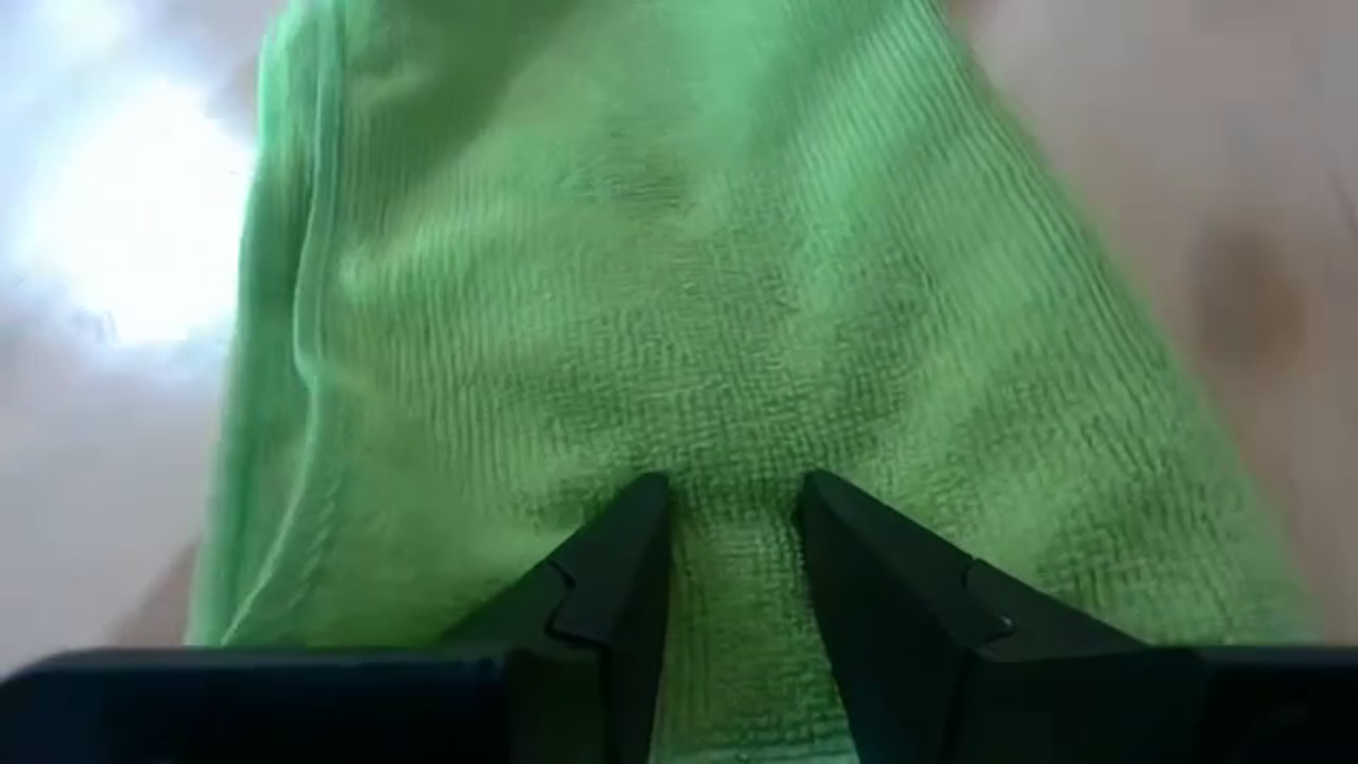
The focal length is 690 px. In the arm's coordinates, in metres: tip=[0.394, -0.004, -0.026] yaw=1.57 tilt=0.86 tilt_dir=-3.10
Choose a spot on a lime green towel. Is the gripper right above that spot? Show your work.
Lime green towel: at (701, 319)
Going straight down, the gripper lands at: (747, 507)
Error right in the picture ≈ -0.007 m
Error up in the picture ≈ 0.033 m
Picture right, in the arm's axes = (cos(yaw), sin(yaw)) = (cos(1.57), sin(1.57)) = (0.001, 1.000)
Picture up, in the arm's axes = (-sin(yaw), cos(yaw)) = (-1.000, 0.001)
Move = error right × picture right + error up × picture up = -0.007 × (0.001, 1.000) + 0.033 × (-1.000, 0.001) = (-0.033, -0.007) m
New position = tip + move = (0.394, -0.004) + (-0.033, -0.007) = (0.361, -0.011) m
Distance to move = √((-0.033)² + (-0.007)²) = 0.034 m
Lined up (within 0.02 m)? 0.034 ≥ 0.02, so no
